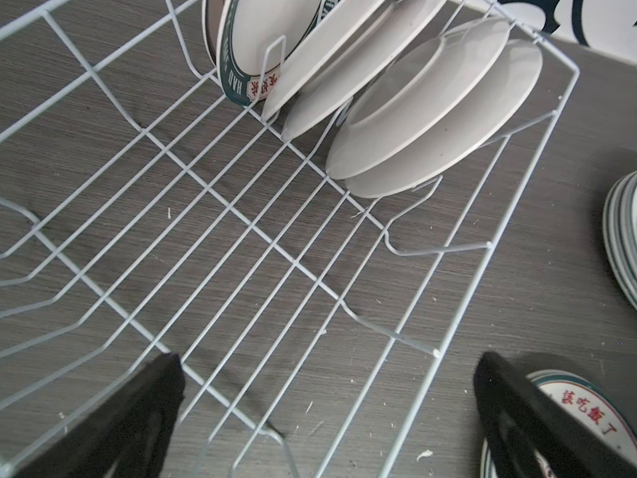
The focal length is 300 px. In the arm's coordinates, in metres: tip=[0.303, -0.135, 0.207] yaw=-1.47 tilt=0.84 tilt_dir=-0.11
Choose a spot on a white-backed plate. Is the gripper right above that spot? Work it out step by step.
White-backed plate: pixel (488, 106)
Going straight down, the gripper lands at: (273, 337)
Error right in the picture ≈ 0.115 m
Error up in the picture ≈ 0.133 m
Picture right, in the arm's axes = (cos(yaw), sin(yaw)) = (cos(-1.47), sin(-1.47)) = (0.101, -0.995)
Picture up, in the arm's axes = (-sin(yaw), cos(yaw)) = (0.995, 0.101)
Move = error right * picture right + error up * picture up = 0.115 * (0.101, -0.995) + 0.133 * (0.995, 0.101) = (0.144, -0.101) m
Target = tip + move = (0.303, -0.135) + (0.144, -0.101) = (0.447, -0.236) m
Length of the move = sqrt(0.144^2 + (-0.101)^2) = 0.176 m
Lined up (within 0.02 m)? 0.176 >= 0.02, so no
